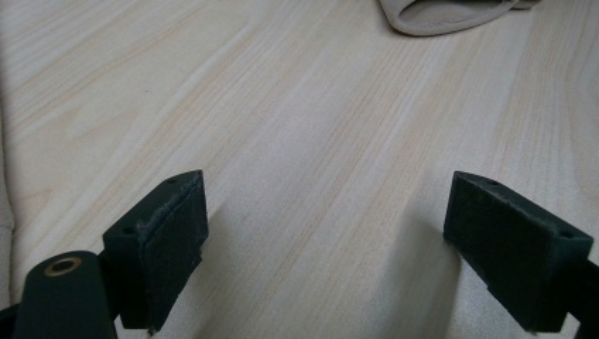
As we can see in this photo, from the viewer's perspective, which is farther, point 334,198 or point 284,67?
point 284,67

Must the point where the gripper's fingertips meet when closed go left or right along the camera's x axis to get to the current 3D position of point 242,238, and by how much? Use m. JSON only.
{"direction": "left", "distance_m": 0.029}

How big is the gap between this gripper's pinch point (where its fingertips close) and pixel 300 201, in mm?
10

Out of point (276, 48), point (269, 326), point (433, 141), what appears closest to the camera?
point (269, 326)

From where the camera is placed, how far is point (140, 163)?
0.388 feet

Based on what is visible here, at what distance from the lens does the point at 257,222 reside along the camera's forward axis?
4.25 inches

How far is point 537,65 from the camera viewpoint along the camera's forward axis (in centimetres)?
14.3

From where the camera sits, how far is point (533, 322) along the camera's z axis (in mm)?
64

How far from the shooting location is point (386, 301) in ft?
0.316

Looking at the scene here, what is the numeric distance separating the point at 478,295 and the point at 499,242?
36mm

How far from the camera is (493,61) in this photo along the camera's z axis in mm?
144

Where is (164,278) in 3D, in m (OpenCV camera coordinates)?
(-0.030, 0.024, 0.067)

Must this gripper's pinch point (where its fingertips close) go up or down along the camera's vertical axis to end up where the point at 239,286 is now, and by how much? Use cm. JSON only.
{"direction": "down", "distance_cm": 3.0}

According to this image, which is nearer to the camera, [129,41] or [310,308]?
[310,308]

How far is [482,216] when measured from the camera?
0.076 metres

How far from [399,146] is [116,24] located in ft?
0.496

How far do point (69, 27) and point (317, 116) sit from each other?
13.5 cm

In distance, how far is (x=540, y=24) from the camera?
0.511 feet

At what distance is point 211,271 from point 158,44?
113 millimetres

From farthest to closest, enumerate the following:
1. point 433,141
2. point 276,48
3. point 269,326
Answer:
point 276,48
point 433,141
point 269,326

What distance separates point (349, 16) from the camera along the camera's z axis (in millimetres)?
159

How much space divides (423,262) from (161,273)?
0.080 metres

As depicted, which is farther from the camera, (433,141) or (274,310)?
(433,141)

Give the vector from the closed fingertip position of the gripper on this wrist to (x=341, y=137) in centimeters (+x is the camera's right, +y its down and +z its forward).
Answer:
(0.7, -2.0, 1.1)

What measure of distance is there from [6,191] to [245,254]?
0.093 meters

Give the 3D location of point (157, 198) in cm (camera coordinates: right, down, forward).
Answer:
(-3.4, 0.7, 7.3)

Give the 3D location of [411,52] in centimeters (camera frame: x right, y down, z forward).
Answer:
(5.4, -5.6, 14.6)
